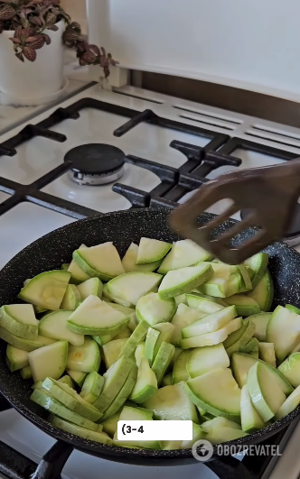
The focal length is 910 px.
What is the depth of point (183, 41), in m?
1.25
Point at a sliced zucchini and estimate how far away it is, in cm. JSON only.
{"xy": [60, 409], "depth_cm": 74.5}
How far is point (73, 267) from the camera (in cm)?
90.5
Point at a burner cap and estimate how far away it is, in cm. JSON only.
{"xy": [96, 163], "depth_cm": 110.5}
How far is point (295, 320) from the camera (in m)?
0.82
